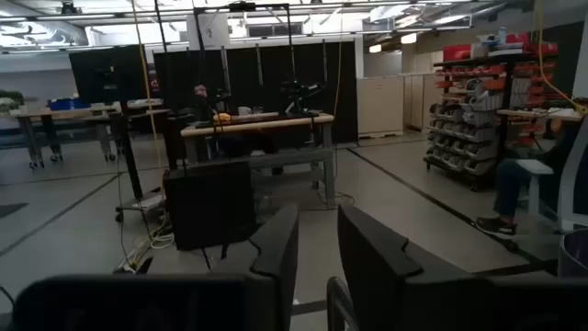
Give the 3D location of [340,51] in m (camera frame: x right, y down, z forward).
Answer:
(0.628, -1.662, 4.210)

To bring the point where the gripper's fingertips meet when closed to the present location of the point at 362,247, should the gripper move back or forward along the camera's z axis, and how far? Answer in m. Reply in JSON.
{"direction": "back", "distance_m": 0.029}

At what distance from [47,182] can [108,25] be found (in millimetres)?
2238

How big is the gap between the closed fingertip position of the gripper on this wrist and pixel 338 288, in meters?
0.257

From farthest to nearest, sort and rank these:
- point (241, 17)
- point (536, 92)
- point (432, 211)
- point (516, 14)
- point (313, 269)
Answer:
1. point (516, 14)
2. point (241, 17)
3. point (536, 92)
4. point (432, 211)
5. point (313, 269)

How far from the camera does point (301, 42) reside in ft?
13.050

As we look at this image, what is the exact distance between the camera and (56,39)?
4019 millimetres

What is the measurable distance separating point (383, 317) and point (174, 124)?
2672 millimetres

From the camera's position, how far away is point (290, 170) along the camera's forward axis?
10.746ft

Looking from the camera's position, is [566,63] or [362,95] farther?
[362,95]

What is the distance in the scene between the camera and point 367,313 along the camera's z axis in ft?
0.260

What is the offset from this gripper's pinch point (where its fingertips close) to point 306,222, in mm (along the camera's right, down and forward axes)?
(68, 388, 2150)

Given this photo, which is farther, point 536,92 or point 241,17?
point 241,17

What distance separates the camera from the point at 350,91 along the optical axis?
4.410 meters

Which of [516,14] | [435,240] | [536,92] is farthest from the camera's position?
[516,14]

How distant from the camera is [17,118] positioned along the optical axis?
156.58 inches

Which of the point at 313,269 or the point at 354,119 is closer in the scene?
the point at 313,269

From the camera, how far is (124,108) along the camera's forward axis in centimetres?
232.7

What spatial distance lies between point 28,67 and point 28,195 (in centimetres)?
201.9

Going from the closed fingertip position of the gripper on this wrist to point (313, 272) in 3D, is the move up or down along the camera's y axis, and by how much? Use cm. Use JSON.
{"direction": "down", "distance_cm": 57.8}

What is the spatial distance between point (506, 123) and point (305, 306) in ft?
8.134

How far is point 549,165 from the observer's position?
1.777m

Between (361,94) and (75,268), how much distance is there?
4.015 metres

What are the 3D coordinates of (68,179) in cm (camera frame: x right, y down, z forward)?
(-278.4, 14.0, 359.8)

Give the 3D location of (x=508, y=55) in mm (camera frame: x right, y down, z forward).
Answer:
(1824, -967, 2525)

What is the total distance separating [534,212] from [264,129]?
1.892 metres

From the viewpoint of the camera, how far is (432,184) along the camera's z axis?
9.156ft
